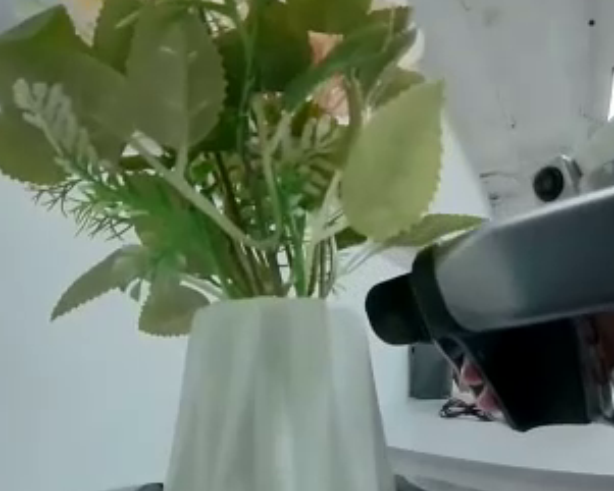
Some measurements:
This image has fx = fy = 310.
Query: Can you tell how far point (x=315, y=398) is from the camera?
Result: 58mm
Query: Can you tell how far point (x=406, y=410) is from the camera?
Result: 928mm
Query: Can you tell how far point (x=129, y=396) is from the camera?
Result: 393mm
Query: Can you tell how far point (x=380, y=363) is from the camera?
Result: 1053mm
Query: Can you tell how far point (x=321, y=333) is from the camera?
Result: 66mm
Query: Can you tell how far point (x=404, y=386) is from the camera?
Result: 1188mm
